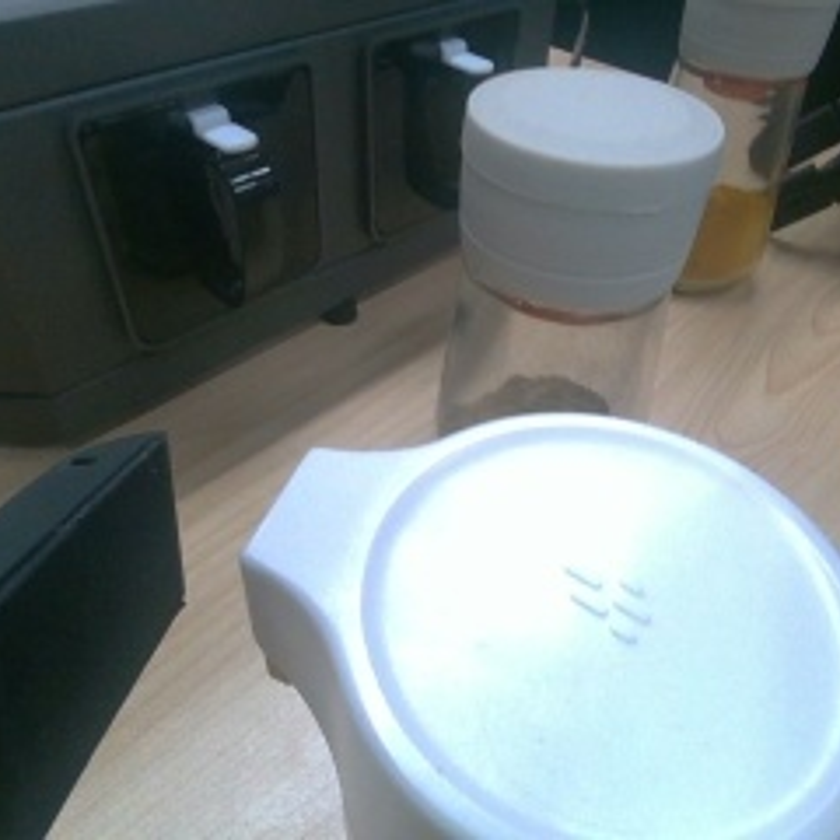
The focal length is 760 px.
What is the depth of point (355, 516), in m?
0.062
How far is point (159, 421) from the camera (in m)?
0.245
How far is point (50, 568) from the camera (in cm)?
7.0
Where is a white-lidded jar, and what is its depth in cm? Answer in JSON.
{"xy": [589, 145], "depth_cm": 12.4}
